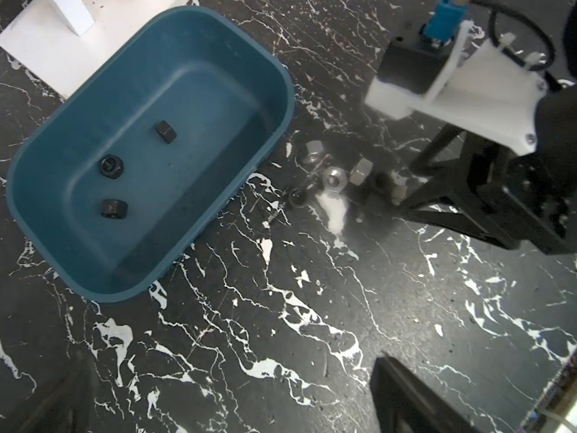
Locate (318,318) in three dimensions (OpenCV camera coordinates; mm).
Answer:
(24, 86, 281)

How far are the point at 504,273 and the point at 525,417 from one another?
0.11 meters

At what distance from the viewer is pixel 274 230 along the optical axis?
0.955 feet

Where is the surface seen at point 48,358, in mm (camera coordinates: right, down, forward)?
(-224, 126, 245)

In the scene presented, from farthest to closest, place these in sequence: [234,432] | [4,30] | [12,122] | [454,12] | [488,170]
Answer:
[4,30] → [12,122] → [234,432] → [488,170] → [454,12]

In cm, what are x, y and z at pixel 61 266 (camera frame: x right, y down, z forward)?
(-17.7, 3.7, 20.4)

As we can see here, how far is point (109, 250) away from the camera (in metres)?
0.27

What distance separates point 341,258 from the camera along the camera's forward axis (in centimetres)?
29.3

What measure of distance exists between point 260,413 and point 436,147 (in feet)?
0.85

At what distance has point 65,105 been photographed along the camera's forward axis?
22.6 centimetres

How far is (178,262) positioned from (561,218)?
0.28 m

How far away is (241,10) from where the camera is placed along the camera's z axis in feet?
1.10

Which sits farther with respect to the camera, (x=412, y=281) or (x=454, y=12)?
(x=412, y=281)

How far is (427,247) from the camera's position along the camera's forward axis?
304 millimetres

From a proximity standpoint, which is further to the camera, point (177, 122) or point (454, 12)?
point (177, 122)

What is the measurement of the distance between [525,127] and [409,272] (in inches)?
5.68

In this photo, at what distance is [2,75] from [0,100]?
0.03 meters

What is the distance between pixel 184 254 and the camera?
276 millimetres

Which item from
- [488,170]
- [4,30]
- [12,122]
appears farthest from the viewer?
[4,30]

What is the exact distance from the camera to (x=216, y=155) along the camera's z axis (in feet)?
0.97

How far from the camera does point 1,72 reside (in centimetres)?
29.1

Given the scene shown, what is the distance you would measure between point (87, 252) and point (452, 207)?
12.85 inches

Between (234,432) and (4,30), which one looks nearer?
(234,432)
